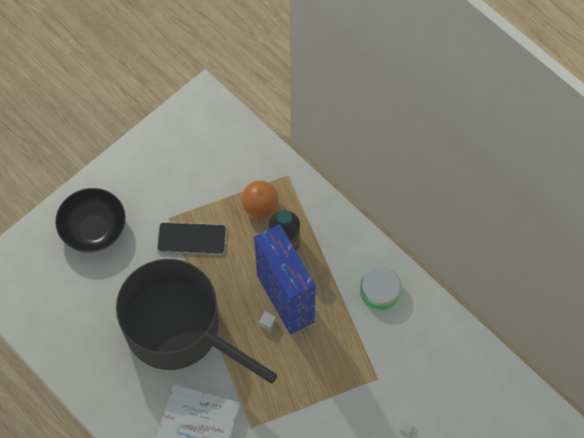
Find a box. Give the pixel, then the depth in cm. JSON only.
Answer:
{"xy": [285, 279], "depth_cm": 251.7}

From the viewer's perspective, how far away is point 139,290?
8.888ft

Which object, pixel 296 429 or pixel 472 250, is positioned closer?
pixel 296 429

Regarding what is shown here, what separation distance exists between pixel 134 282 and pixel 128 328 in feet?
0.343

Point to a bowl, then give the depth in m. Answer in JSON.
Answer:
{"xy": [90, 220], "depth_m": 2.794}

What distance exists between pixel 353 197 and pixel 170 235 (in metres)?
0.945

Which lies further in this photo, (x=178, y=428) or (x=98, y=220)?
(x=98, y=220)

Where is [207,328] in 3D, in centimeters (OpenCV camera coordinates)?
(-17.3, 22.3, 269.2)

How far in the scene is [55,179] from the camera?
3.648 metres

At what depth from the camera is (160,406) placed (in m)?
2.630

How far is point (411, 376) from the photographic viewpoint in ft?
8.708

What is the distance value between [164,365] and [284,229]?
364 mm

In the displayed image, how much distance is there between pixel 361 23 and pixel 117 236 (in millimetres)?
697

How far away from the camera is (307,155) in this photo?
366.5 centimetres

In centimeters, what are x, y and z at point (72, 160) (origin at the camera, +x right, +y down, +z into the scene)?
(-61.2, -16.2, 367.2)

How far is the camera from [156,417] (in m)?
2.621

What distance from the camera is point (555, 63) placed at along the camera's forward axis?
2385mm

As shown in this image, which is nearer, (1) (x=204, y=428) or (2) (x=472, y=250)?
(1) (x=204, y=428)

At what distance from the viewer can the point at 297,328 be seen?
2.679 meters
